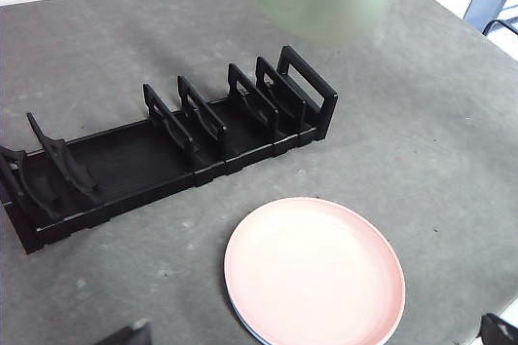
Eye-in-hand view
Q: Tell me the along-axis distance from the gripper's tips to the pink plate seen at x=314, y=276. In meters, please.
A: around 0.349 meters
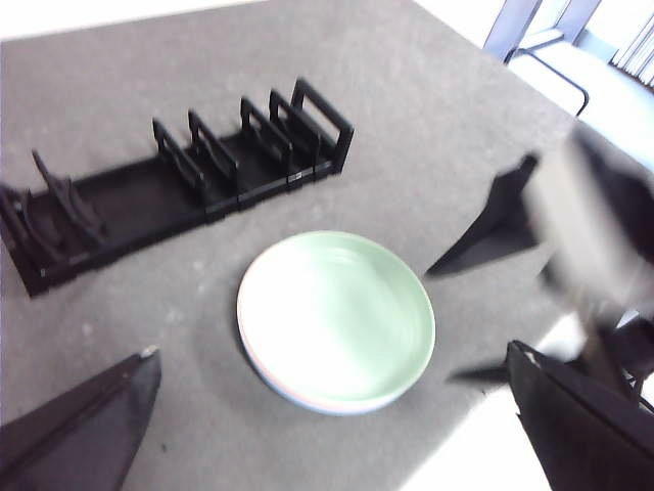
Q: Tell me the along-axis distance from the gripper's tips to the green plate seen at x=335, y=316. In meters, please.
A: around 0.348 meters
